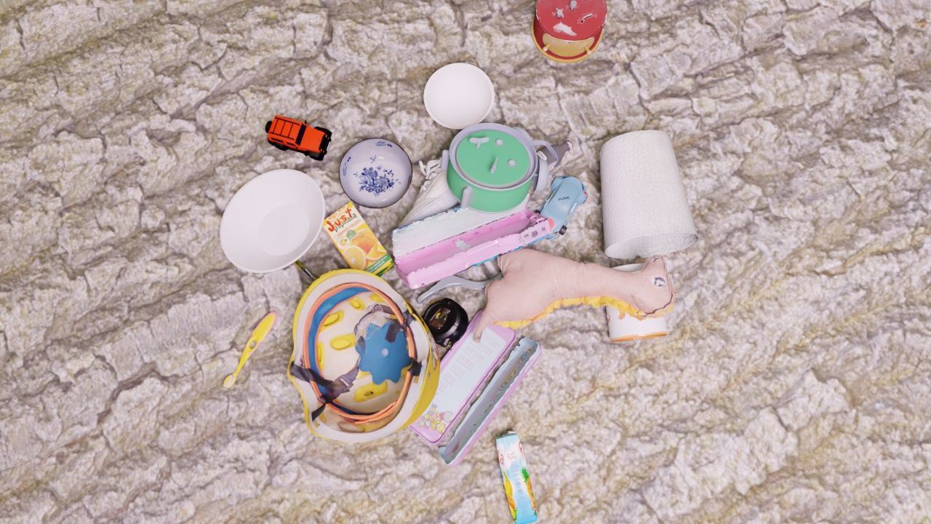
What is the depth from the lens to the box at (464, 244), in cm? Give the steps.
Opposite edges: (399, 275), (551, 219)
Actual size across the line of sight ≈ 23.6 cm
Apparent size = √((551 − 399)² + (275 − 219)²) = 162 px
Focal length ≈ 670 px
Depth = focal length × actual size / apparent size = 670 × 23.6 / 162 = 97.6 cm
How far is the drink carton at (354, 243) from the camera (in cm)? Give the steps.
Opposite edges: (334, 211), (380, 276)
Actual size across the line of sight ≈ 12.2 cm
Apparent size = √((380 − 334)² + (276 − 211)²) = 80 px
Depth = focal length × actual size / apparent size = 670 × 12.2 / 80 = 102.2 cm
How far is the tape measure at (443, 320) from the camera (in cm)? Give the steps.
Opposite edges: (429, 305), (461, 337)
Actual size across the line of sight ≈ 6.8 cm
Apparent size = √((461 − 429)² + (337 − 305)²) = 45 px
Depth = focal length × actual size / apparent size = 670 × 6.8 / 45 = 101.2 cm
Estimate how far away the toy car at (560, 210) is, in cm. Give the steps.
Opposite edges: (584, 184), (549, 238)
Actual size across the line of sight ≈ 9.9 cm
Apparent size = √((584 − 549)² + (238 − 184)²) = 64 px
Depth = focal length × actual size / apparent size = 670 × 9.9 / 64 = 103.6 cm
